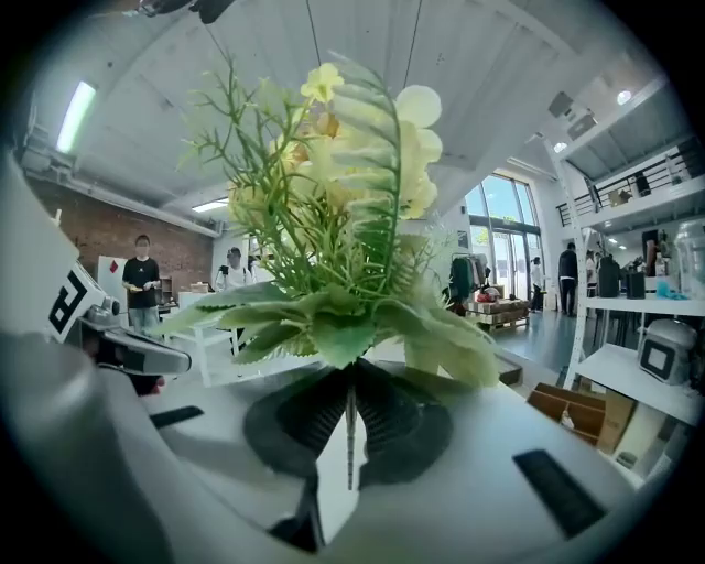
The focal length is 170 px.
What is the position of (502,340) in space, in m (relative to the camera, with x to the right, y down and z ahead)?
(2.076, 0.849, 1.743)

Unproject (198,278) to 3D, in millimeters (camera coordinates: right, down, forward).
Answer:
(-3949, -29, 3395)

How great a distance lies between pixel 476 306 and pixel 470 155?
2.420m

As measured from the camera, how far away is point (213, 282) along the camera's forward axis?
12.544ft

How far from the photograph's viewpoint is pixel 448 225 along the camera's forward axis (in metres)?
3.593

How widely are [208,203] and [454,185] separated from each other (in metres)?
4.127

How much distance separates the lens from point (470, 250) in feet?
11.627

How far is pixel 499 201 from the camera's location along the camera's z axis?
12.234ft

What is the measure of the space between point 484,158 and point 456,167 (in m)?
0.405

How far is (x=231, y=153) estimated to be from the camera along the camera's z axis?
1.578 m

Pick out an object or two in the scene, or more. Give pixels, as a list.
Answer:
- blooms (331, 209)

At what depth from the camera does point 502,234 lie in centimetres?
366.9

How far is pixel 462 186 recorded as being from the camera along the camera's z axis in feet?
7.029

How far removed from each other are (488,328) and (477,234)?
8.785 feet

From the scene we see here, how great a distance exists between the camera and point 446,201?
265.9 centimetres
